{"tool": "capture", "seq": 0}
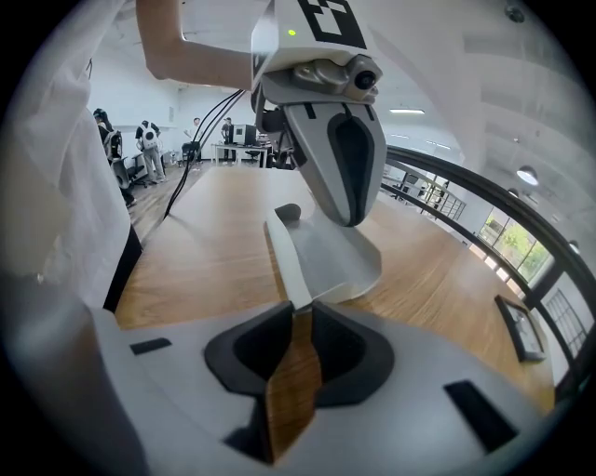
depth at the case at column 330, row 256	17.3 centimeters
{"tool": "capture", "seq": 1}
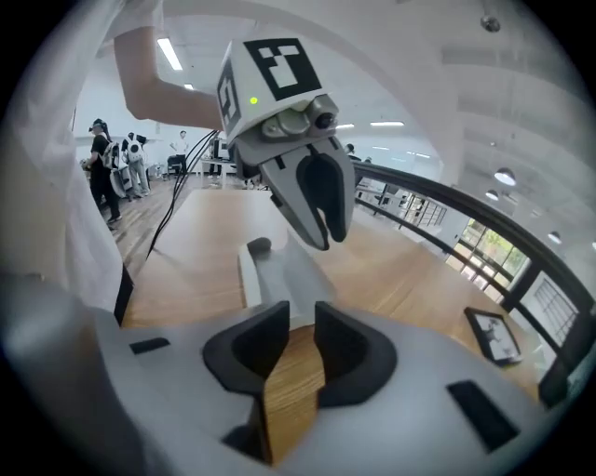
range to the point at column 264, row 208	46.4 centimeters
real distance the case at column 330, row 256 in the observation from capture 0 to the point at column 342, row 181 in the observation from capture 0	11.0 centimeters
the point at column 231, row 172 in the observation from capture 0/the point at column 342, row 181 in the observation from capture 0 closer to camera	the point at column 342, row 181 in the observation from capture 0
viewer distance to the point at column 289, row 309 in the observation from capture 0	9.6 centimeters
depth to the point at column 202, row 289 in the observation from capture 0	10.6 centimeters
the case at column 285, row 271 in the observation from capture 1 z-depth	23.2 centimeters
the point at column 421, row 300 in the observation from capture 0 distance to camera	12.9 centimeters
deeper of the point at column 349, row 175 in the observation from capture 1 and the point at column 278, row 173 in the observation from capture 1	the point at column 349, row 175 in the observation from capture 1
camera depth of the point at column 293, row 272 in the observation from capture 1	23.3 centimeters
